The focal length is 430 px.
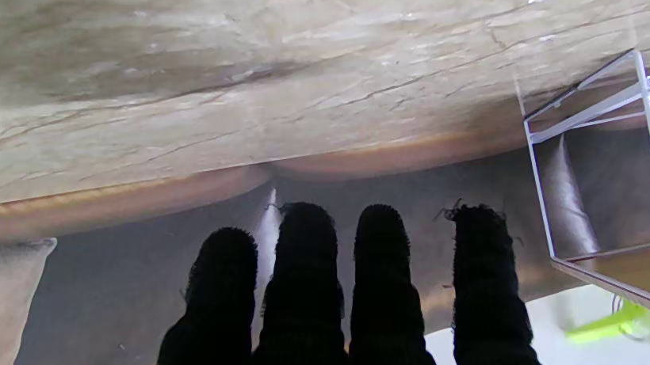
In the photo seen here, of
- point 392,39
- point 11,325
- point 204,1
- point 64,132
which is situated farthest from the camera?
point 11,325

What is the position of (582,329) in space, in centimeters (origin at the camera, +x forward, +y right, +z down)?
(53.3, 33.7, 19.3)

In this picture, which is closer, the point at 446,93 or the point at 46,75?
the point at 46,75

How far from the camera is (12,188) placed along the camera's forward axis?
0.367 metres

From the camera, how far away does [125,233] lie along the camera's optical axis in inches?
17.72

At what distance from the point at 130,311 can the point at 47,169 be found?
170 mm

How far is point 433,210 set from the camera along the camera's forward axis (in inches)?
20.06

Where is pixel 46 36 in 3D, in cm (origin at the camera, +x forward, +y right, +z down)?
(13.9, -8.3, -4.4)

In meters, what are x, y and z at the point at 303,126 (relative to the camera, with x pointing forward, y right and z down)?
(0.334, -0.015, -0.043)

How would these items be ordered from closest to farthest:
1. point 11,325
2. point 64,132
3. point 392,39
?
point 392,39 → point 64,132 → point 11,325

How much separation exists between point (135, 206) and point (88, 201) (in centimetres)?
4.1

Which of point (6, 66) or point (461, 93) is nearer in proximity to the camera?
point (6, 66)

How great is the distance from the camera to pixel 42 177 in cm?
35.0

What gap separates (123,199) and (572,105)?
44.7 centimetres

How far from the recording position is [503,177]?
544 millimetres

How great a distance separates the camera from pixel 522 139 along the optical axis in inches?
21.24

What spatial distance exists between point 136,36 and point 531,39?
185mm

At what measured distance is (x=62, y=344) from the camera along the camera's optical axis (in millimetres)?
415

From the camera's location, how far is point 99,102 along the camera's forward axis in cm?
20.5

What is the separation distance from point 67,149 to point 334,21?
8.05 inches

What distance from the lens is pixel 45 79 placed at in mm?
171

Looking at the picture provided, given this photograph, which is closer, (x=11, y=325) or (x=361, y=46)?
(x=361, y=46)

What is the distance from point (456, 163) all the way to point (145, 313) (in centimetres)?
38.2
